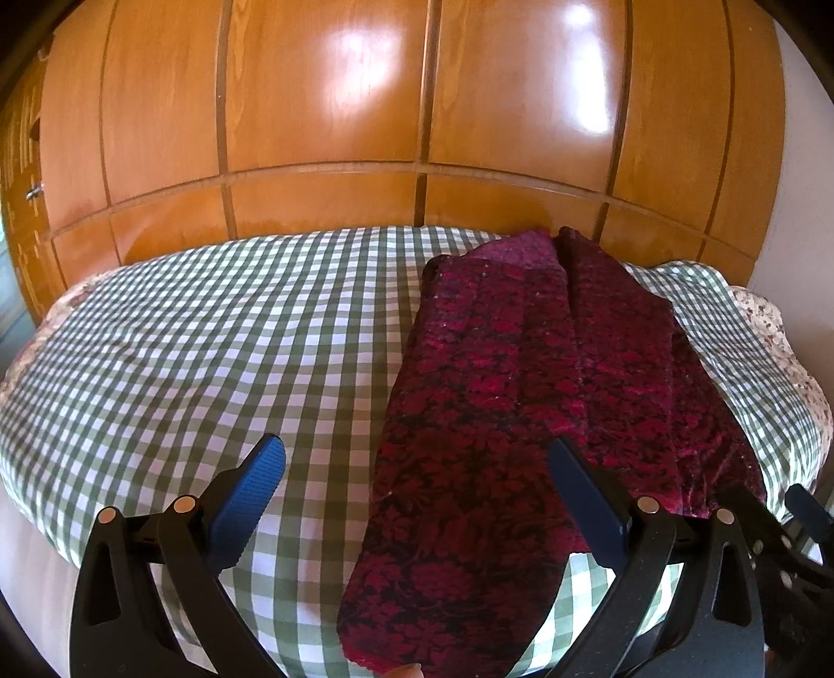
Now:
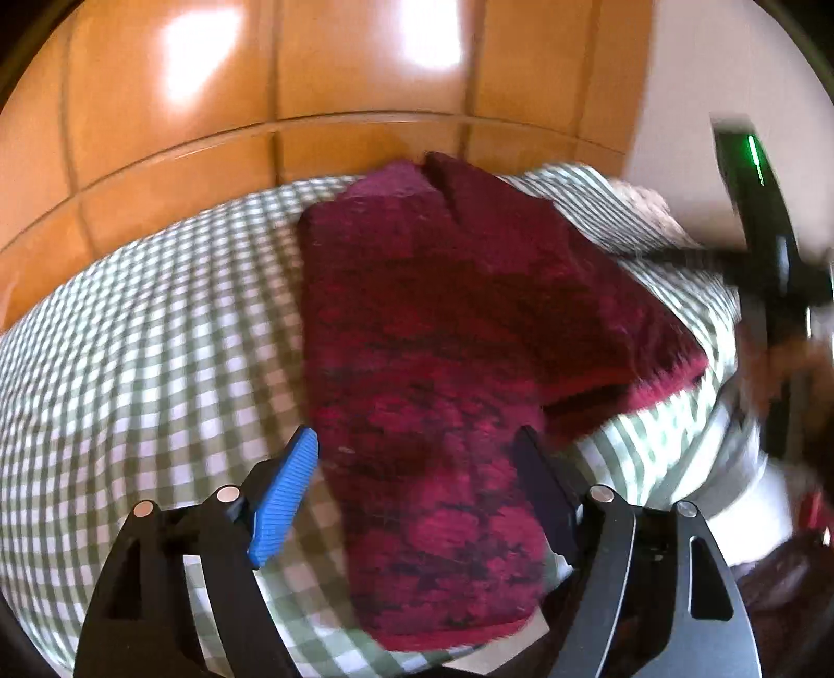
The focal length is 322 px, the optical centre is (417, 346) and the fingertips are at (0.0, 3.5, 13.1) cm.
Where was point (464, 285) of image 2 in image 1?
[554, 372]
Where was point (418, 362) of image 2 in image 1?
[484, 431]
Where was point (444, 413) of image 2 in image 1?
[489, 482]
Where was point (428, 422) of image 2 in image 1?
[471, 485]
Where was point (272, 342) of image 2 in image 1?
[370, 372]
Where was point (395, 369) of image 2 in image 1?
[461, 431]
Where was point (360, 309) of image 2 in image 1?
[452, 368]
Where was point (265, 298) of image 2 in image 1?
[376, 330]
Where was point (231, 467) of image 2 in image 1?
[295, 463]
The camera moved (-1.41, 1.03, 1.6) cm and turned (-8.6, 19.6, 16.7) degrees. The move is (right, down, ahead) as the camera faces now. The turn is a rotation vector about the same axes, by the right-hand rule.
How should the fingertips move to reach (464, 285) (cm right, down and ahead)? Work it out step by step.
In image 1: (554, 372)
Lens distortion: too large to triangulate
Depth by eye ≈ 22.4 cm
Right of the camera = (x − centre x) × depth / focal length = (464 − 417) × 22.4 / 322 = 3.3 cm
Down from the camera = (y − centre y) × depth / focal length = (285 − 346) × 22.4 / 322 = -4.2 cm
Offset = (right, down, depth) − fingertips = (3.3, -4.2, 22.4) − (0.0, 3.5, 13.1) = (3.3, -7.7, 9.3) cm
Is that point where the fingertips would close? no
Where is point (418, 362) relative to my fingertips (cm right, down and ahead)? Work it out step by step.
In image 1: (484, 431)
Lens distortion: too large to triangulate
Depth by eye ≈ 16.7 cm
Right of the camera = (x − centre x) × depth / focal length = (418 − 417) × 16.7 / 322 = 0.1 cm
Down from the camera = (y − centre y) × depth / focal length = (362 − 346) × 16.7 / 322 = 0.8 cm
Offset = (right, down, depth) − fingertips = (0.1, 0.8, 16.7) − (0.0, 3.5, 13.1) = (0.1, -2.7, 3.6) cm
Is that point where the fingertips would close? no
